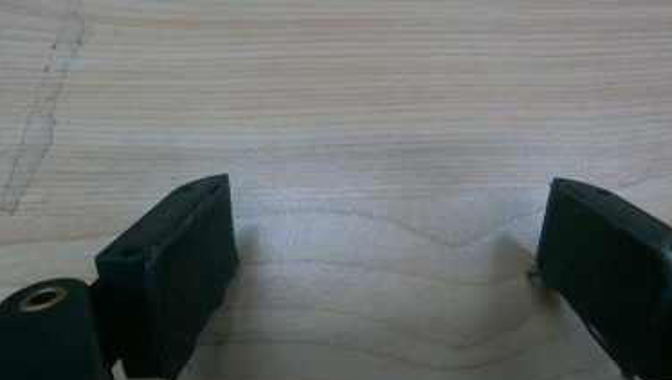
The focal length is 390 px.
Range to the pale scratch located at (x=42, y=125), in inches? 5.2 inches.
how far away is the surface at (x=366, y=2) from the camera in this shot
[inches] 5.8 inches.
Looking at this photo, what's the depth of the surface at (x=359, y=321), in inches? 4.0 inches.
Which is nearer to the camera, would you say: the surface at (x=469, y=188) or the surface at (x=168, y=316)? The surface at (x=168, y=316).
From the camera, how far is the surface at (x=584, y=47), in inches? 5.2 inches.
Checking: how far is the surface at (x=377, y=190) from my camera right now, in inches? 4.6 inches.
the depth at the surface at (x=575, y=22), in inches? 5.4 inches.
